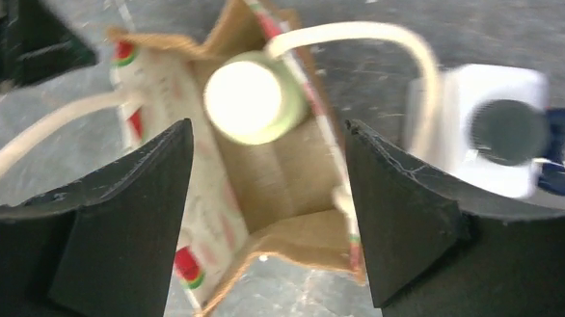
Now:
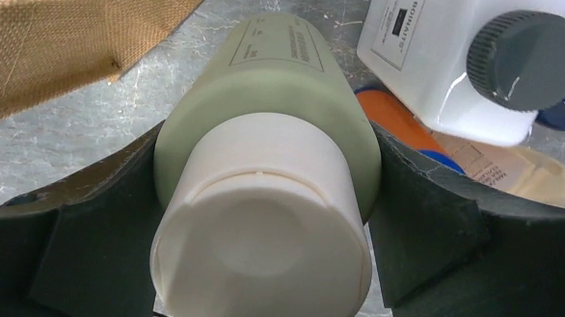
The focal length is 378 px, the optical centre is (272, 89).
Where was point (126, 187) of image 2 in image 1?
on the gripper
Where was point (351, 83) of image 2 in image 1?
hidden
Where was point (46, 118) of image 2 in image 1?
hidden
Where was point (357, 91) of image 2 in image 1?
hidden
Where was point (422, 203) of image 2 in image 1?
on the gripper
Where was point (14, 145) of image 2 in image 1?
hidden
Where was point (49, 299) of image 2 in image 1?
on the gripper
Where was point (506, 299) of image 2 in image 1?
on the gripper
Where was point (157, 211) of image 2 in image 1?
on the gripper
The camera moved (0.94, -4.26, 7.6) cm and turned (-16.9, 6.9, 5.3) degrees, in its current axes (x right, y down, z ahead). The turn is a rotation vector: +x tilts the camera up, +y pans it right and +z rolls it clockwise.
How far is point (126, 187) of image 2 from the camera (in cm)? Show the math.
Same point in image 1: it moves with the camera, so can't triangulate
Estimated depth ≈ 9.2 cm
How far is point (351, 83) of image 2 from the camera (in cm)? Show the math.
Same point in image 1: hidden, so can't triangulate
Estimated depth ≈ 31.7 cm
